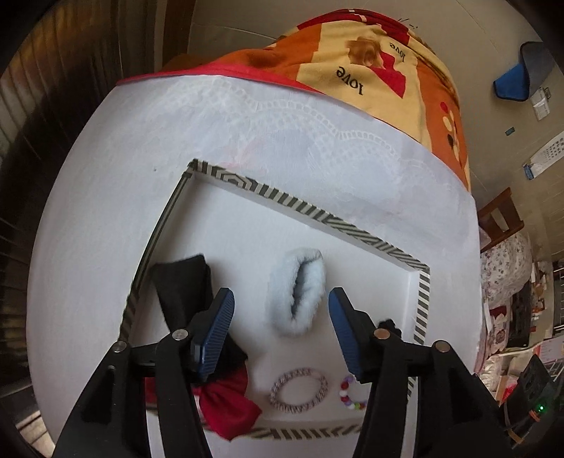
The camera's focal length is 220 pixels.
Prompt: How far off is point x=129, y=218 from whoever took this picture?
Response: 17.4 cm

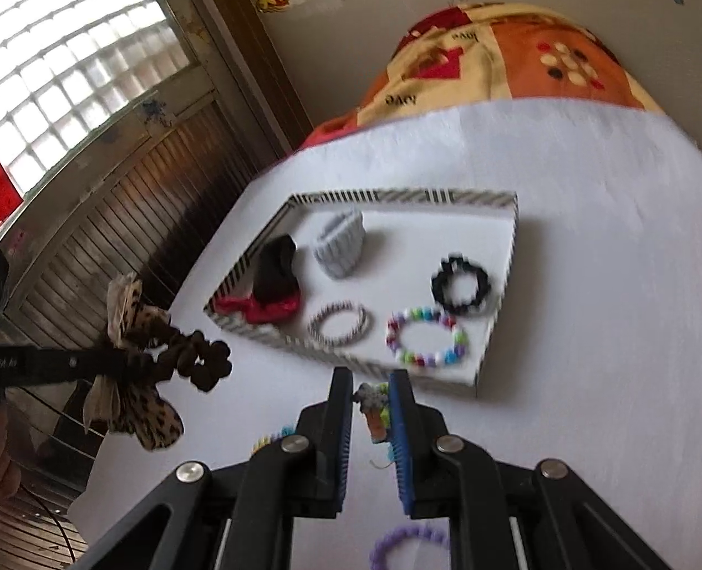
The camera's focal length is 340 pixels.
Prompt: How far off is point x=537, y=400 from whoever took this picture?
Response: 22.5 cm

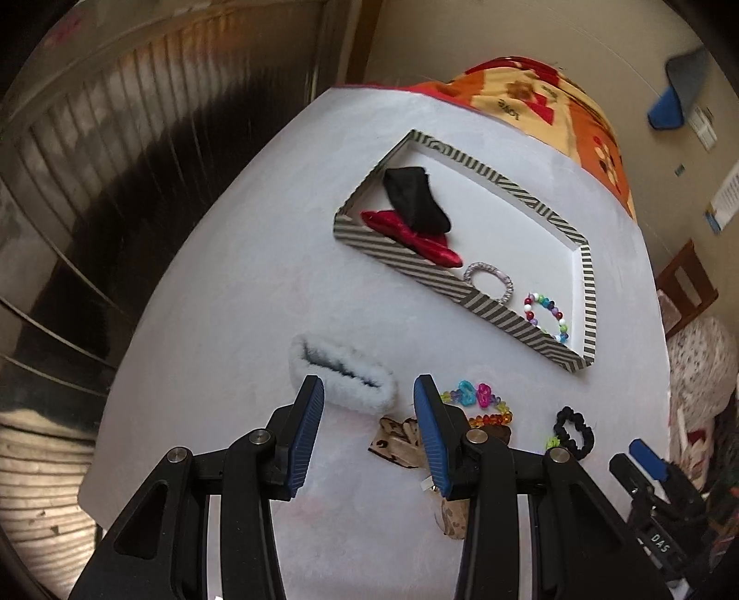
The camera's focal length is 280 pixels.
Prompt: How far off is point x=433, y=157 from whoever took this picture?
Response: 37.6 cm

